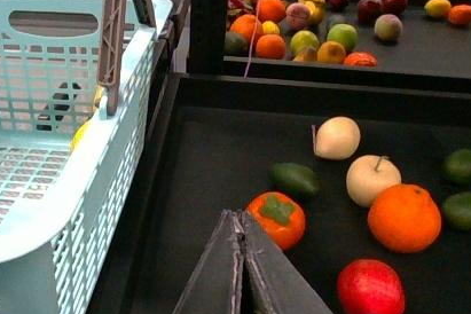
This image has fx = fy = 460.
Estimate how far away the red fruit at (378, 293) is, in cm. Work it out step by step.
Actual size ≈ 7.3 cm
Opposite edges: (338, 293), (403, 293)
Apparent size = 403 - 338 = 65 px
Distance from the camera = focal length × actual size / apparent size = 460 × 7.3 / 65 = 51.7 cm
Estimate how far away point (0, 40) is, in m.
0.54
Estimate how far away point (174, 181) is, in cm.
77.1
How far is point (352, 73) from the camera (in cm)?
102.1
